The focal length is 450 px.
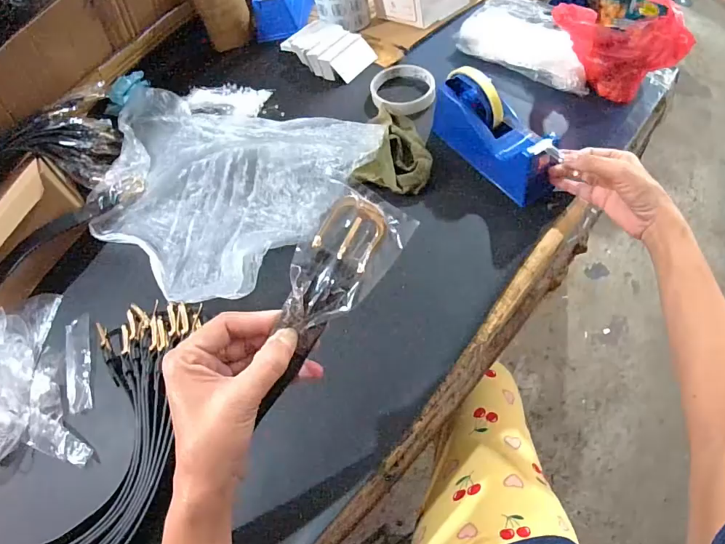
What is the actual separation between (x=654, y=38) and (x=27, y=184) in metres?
0.81

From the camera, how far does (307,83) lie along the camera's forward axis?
0.64 m

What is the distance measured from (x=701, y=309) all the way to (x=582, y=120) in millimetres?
319

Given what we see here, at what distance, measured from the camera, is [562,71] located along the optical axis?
52.1 cm

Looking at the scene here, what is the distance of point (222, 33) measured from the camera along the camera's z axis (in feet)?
2.22

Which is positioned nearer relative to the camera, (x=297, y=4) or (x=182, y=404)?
(x=182, y=404)

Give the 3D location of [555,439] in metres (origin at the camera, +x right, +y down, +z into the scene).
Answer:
(0.492, 0.423, 1.010)

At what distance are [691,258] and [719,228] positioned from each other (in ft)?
4.02

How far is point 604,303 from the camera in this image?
114.9cm

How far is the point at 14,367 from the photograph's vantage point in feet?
1.46

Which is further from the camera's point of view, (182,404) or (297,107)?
(297,107)

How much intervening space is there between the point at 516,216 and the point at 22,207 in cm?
62.0

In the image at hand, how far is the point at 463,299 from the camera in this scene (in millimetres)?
427

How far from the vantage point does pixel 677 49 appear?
0.41 m

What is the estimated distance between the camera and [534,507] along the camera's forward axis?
40.0 cm

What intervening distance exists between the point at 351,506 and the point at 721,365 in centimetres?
35.2

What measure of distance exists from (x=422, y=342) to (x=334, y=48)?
0.43 meters

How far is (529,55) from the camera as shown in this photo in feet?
1.79

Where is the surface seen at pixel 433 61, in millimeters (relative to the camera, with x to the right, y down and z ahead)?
(98, -314, 601)

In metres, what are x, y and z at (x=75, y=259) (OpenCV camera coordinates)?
(-0.402, -0.029, 0.531)
